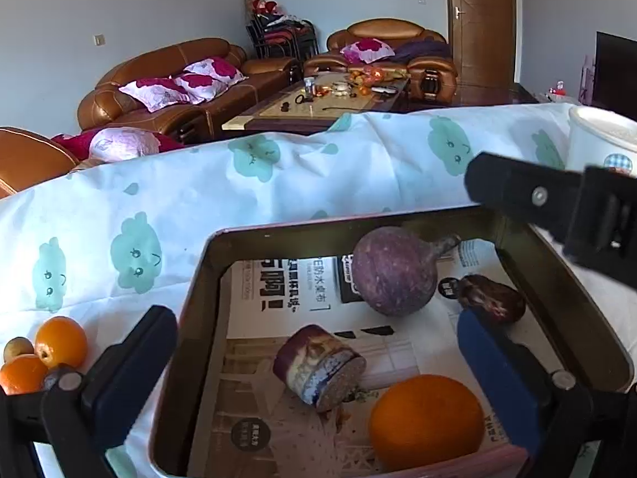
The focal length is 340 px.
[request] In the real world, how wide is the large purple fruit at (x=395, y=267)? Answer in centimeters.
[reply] 4.7 centimeters
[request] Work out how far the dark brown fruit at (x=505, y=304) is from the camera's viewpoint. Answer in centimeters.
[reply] 16.1 centimeters
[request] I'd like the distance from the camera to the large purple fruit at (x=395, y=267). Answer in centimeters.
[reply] 16.9 centimeters
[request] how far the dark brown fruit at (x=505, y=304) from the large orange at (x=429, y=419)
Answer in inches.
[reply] 3.4 inches
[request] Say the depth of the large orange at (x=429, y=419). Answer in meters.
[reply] 0.106 meters
